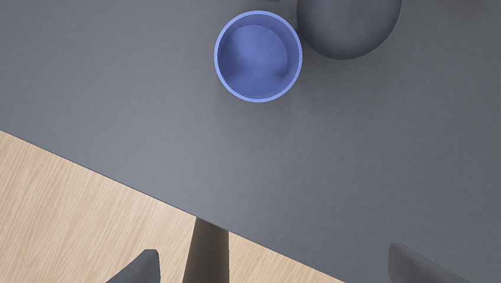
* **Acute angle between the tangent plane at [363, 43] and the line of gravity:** 40 deg
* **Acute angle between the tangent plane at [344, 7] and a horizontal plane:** 23 deg
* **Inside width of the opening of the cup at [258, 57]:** 5 centimetres
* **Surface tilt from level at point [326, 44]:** 64 deg
